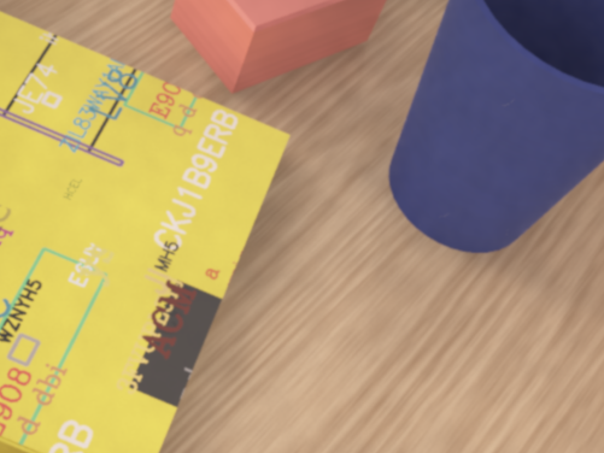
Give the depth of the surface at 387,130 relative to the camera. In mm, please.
470 millimetres
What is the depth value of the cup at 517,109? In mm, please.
368 millimetres
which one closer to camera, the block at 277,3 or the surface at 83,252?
the surface at 83,252
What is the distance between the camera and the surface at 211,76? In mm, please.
459 millimetres
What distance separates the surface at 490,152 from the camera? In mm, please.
390 millimetres
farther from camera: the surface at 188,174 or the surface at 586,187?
the surface at 586,187
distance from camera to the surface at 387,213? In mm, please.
444 millimetres
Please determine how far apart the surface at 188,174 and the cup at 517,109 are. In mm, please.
120 millimetres
